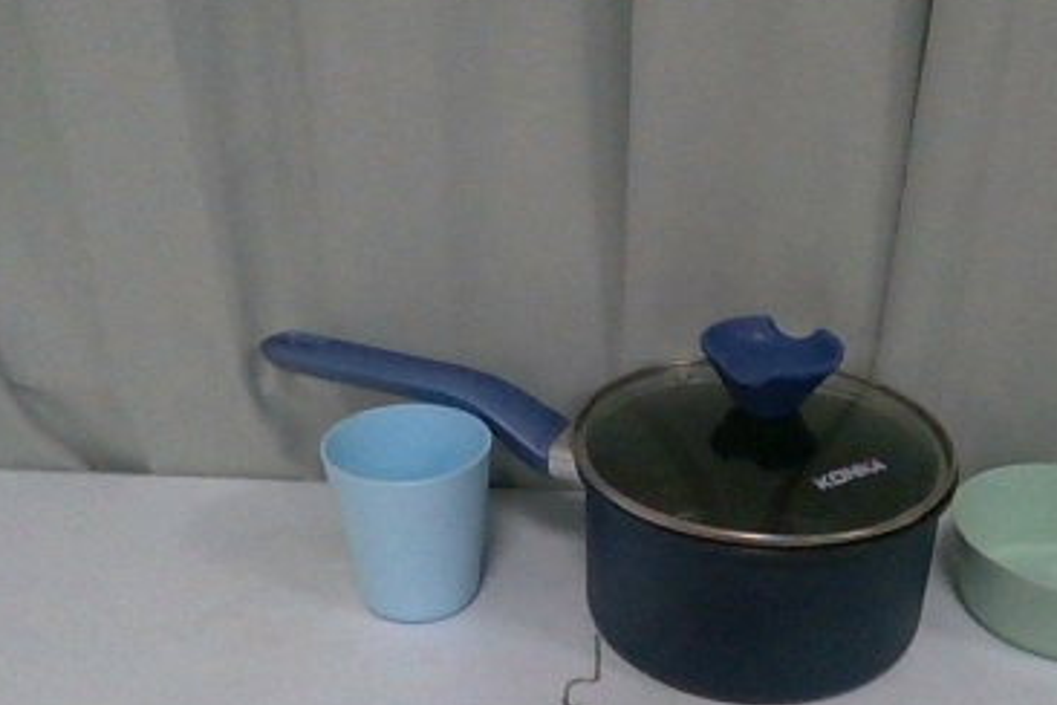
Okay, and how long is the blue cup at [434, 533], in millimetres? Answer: I'd put the blue cup at [434, 533] at 102 mm.
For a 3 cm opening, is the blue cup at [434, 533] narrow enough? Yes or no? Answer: No
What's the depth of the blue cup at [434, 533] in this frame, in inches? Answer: Approximately 20.5 in.
